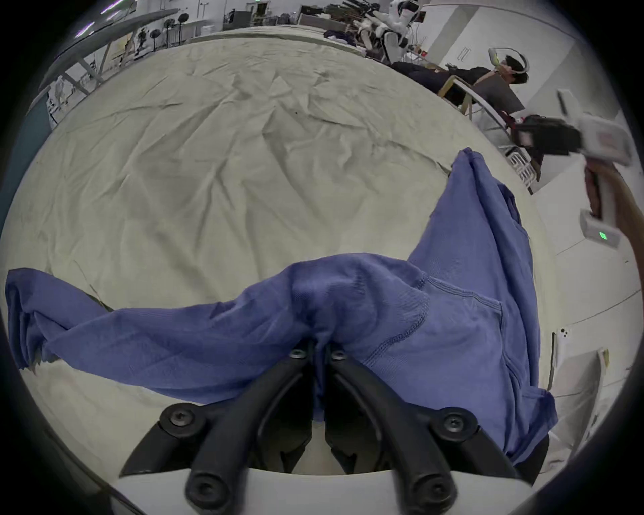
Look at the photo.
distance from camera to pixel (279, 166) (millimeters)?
117 mm.
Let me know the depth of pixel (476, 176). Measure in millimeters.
190 mm.
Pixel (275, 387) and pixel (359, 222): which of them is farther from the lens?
Pixel (359, 222).
